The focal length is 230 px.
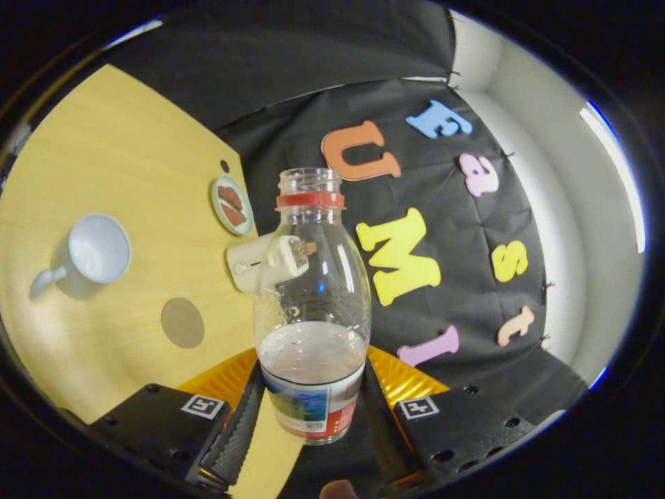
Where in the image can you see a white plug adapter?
(258, 262)

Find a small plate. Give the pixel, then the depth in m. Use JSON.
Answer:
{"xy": [230, 205], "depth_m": 0.605}

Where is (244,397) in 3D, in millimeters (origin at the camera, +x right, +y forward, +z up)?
(-38, 76, -77)

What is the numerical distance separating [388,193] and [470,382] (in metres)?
1.149

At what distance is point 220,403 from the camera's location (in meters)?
0.060

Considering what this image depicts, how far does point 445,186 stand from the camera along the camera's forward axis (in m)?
0.917

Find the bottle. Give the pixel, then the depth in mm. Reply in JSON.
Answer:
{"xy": [312, 305], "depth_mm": 92}

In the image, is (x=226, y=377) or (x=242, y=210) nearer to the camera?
(x=226, y=377)

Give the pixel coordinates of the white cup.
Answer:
[95,253]

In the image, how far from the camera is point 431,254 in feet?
2.887

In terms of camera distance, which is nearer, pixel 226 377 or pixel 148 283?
pixel 226 377

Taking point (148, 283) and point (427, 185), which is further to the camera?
point (427, 185)

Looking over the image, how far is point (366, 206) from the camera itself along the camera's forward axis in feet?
2.858

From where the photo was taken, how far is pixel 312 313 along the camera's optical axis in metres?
0.092

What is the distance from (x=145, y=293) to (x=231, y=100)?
3.308ft

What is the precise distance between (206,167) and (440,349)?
3.889 ft

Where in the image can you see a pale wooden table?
(105, 152)

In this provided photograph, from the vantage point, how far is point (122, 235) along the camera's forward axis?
0.560 ft

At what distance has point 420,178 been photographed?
0.908 metres

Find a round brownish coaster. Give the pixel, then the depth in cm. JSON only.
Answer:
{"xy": [182, 322], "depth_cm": 32.1}

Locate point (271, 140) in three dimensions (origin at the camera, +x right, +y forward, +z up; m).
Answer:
(-0.259, 0.885, 0.566)

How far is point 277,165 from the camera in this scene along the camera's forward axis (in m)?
0.865

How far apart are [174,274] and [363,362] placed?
394 millimetres
